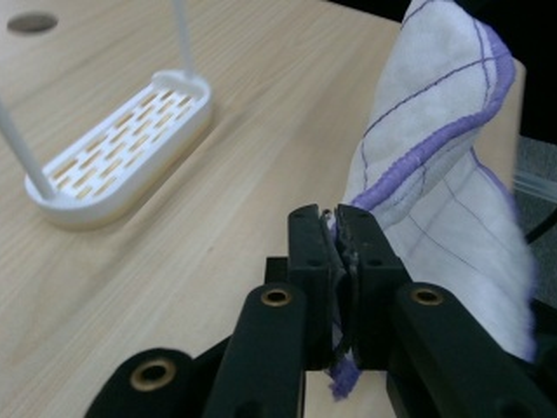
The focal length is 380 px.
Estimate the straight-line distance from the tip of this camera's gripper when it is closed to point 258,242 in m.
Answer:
0.154

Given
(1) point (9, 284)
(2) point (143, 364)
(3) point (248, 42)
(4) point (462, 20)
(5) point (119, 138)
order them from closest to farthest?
1. (2) point (143, 364)
2. (4) point (462, 20)
3. (1) point (9, 284)
4. (5) point (119, 138)
5. (3) point (248, 42)

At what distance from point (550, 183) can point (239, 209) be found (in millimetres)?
1276

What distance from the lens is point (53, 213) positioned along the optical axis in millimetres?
249

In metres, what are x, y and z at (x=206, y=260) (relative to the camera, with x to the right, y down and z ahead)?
(-0.047, 0.034, 0.253)

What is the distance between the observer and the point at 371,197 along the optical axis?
0.518 feet

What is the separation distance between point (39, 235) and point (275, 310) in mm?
245

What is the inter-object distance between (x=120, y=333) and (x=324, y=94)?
27.9 centimetres

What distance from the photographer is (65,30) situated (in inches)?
16.61

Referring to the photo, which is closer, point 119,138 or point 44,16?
point 119,138

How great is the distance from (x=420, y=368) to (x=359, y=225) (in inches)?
1.95

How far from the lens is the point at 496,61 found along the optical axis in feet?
0.504

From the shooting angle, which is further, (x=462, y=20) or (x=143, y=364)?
(x=462, y=20)

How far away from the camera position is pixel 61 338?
0.216m

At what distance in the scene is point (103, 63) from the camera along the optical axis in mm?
386

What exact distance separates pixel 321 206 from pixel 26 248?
0.200 m

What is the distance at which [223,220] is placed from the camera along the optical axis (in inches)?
10.77

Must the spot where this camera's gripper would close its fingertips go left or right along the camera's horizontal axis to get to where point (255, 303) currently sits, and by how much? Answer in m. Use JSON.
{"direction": "left", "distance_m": 0.020}

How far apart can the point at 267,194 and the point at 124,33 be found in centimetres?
27.8

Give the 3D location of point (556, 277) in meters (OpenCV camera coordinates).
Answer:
(0.743, 0.184, 0.966)

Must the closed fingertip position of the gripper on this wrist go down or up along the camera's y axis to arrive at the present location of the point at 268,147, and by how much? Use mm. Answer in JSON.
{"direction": "up", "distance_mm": 60}

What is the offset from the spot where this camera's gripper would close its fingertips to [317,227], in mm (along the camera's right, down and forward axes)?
(-4, -2, -3)

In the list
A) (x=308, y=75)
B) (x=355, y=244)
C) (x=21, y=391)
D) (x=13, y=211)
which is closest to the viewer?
(x=355, y=244)

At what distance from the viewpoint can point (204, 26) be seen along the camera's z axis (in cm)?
44.8

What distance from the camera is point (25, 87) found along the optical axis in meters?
0.354

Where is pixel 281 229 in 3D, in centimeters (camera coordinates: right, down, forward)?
(0.2, 1.4, 27.2)

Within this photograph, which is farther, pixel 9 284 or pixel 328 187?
pixel 328 187
